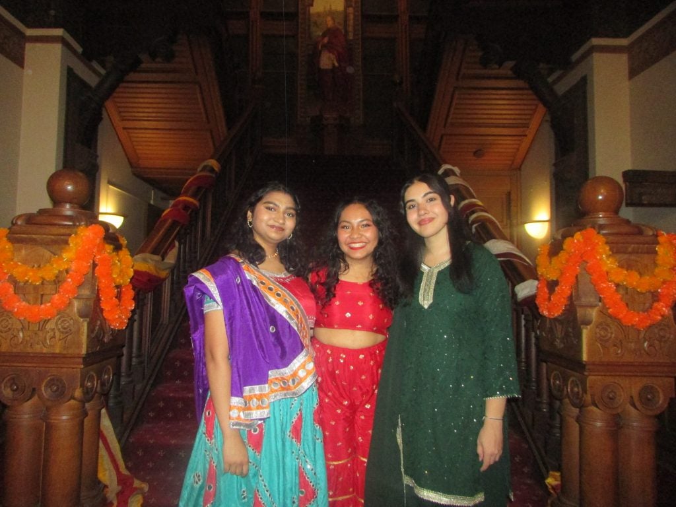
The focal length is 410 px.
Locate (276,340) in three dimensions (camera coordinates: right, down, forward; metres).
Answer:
(-0.20, 0.29, 1.37)

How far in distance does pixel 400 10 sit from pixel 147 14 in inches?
196

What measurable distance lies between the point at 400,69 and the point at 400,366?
7.07 metres

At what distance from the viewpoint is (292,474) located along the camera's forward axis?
1336mm

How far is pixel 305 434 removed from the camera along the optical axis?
1.39 metres

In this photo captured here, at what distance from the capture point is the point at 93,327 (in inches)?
55.0

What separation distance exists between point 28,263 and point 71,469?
0.69 m

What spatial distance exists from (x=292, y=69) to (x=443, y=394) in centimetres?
753

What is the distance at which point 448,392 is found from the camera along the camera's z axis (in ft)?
4.15

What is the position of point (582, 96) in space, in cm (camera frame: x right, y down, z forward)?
(239, -154, 404)

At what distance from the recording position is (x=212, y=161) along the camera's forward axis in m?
3.53

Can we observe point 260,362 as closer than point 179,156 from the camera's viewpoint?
Yes

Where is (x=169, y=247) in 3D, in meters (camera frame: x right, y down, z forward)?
(-1.00, -0.03, 2.44)

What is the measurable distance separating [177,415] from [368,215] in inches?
59.5

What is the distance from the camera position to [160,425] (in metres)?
2.12

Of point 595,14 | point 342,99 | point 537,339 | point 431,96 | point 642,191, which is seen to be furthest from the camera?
point 342,99

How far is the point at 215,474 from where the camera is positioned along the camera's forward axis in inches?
51.1

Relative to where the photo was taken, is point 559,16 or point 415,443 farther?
point 559,16

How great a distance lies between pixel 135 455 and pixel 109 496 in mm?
344

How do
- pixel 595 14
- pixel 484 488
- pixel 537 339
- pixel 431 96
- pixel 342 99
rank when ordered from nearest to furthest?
pixel 484 488 < pixel 537 339 < pixel 595 14 < pixel 431 96 < pixel 342 99

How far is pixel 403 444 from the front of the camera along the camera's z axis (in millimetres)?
1347

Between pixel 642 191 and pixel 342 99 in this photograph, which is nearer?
pixel 642 191

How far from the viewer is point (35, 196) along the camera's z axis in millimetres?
3588
